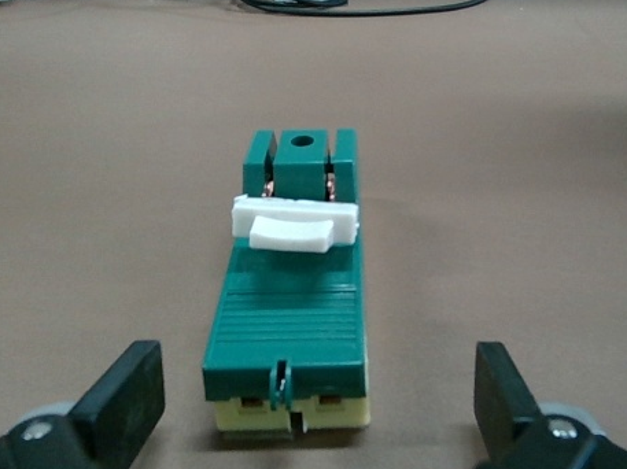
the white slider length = 3.9 cm
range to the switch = 16.2 cm
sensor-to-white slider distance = 15.9 cm
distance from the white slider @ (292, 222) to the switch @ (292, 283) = 1.9 cm
